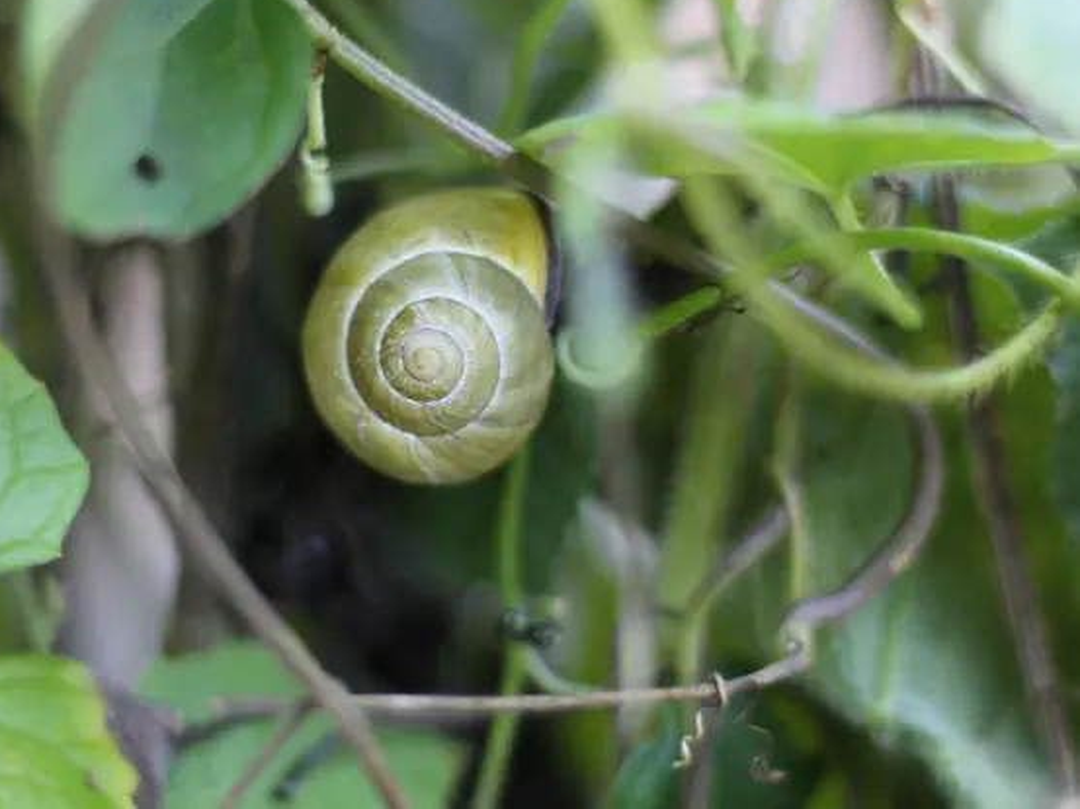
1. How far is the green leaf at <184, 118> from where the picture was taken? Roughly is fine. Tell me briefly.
Looks like 12 centimetres.
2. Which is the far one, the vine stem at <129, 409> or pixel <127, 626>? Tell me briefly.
Probably pixel <127, 626>.
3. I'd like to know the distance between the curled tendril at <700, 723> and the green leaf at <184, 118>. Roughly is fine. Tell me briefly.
About 6 centimetres apart.
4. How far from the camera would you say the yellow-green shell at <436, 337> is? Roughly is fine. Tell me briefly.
Approximately 13 centimetres.
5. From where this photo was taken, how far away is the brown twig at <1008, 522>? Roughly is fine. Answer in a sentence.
It's 14 centimetres away.
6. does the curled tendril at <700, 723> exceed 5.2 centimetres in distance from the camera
Yes.
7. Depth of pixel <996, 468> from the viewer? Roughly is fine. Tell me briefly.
14 centimetres.
